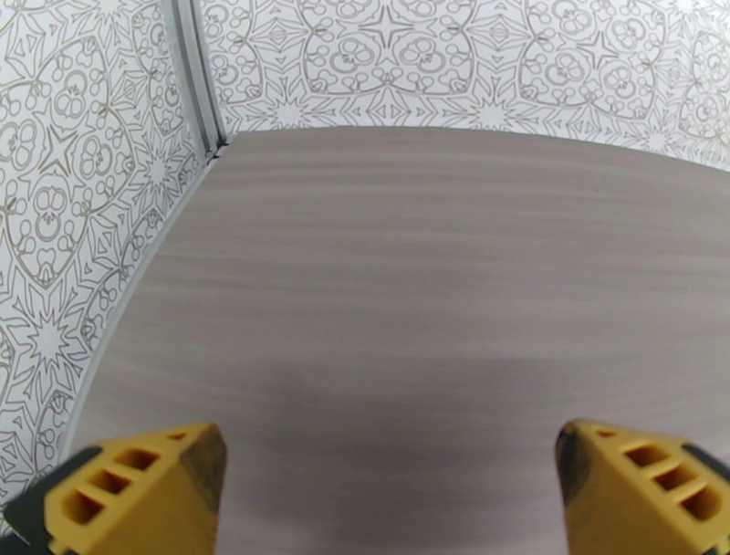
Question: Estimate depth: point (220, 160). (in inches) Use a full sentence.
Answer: From where the picture was taken, point (220, 160) is about 14.7 inches away.

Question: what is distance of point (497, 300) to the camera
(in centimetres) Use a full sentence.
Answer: Point (497, 300) is at a depth of 23.4 centimetres.

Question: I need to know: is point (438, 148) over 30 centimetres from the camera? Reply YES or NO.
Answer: YES

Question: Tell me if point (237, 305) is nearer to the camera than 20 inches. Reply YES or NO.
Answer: YES

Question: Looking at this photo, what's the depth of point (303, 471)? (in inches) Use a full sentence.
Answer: The z-distance from the camera to point (303, 471) is 6.5 inches.

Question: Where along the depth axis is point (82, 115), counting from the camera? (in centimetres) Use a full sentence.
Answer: The camera sees point (82, 115) at a depth of 23.2 centimetres.

